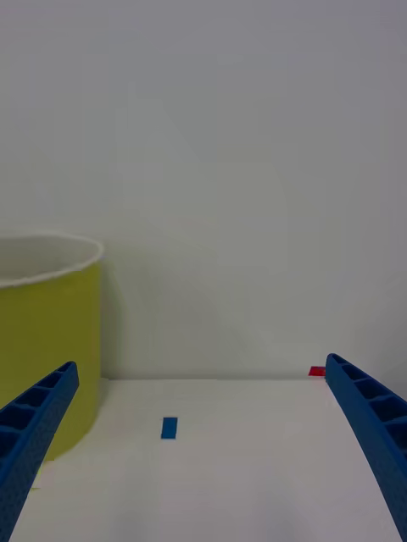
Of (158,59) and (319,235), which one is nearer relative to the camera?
(158,59)

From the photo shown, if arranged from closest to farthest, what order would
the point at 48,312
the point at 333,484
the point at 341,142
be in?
the point at 48,312 → the point at 333,484 → the point at 341,142

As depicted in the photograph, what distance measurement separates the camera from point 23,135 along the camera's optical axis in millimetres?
412

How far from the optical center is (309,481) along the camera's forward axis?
1.194 feet

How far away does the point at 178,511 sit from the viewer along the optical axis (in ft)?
1.07

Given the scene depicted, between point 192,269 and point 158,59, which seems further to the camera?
point 192,269

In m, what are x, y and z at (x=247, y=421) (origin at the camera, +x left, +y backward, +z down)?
(-0.064, -0.448, 0.200)

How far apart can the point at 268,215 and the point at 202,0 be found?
0.864 ft

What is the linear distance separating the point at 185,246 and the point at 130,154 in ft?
0.46

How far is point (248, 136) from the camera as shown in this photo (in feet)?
1.38

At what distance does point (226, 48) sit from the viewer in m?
0.39

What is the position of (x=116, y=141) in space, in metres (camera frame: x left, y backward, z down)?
(0.105, -0.418, -0.166)

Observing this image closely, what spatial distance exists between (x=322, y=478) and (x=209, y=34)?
0.53 meters

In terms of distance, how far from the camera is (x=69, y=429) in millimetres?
382

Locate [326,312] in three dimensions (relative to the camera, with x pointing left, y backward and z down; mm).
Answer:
(-191, -504, 60)

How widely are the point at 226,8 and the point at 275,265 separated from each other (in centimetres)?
32.0

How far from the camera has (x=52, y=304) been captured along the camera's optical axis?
31.2 cm

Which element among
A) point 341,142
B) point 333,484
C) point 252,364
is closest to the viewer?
point 333,484

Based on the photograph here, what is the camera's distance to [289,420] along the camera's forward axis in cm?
45.2

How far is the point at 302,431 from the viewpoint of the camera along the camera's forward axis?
43.2 cm

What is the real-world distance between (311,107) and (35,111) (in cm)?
34.1

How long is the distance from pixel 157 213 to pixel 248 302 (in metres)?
0.18
